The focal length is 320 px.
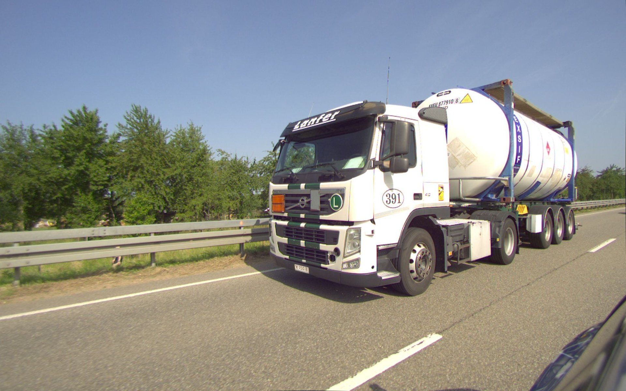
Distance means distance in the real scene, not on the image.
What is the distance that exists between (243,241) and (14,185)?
30272 mm

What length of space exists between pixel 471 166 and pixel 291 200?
4248mm

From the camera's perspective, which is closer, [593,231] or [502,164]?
[502,164]

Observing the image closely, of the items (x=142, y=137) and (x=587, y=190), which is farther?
(x=587, y=190)

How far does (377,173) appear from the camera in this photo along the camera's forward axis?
175 inches

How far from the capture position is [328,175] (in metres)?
5.13

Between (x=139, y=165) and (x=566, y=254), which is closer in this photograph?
(x=566, y=254)

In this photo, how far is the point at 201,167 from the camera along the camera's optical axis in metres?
33.9

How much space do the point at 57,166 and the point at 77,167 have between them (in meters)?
3.50

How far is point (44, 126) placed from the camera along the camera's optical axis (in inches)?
1382

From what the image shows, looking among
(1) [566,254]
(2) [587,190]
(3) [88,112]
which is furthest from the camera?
(2) [587,190]

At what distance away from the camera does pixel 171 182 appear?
36.8 m

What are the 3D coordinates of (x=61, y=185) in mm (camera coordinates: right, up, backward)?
(-22779, 576, -29761)

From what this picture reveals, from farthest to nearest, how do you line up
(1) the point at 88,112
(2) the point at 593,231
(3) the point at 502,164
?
(1) the point at 88,112 > (2) the point at 593,231 > (3) the point at 502,164

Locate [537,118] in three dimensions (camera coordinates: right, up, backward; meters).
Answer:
(6.99, 2.16, -9.88)

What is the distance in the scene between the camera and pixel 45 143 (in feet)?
96.0

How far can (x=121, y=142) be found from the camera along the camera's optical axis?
32.4 meters

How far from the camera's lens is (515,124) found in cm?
724

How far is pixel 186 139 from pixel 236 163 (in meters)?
6.22

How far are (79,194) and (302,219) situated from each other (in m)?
32.8

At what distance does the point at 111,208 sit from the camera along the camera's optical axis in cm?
3517

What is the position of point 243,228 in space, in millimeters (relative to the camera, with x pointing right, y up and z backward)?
(-1574, -842, -7752)

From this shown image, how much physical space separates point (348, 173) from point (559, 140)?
28.3 ft
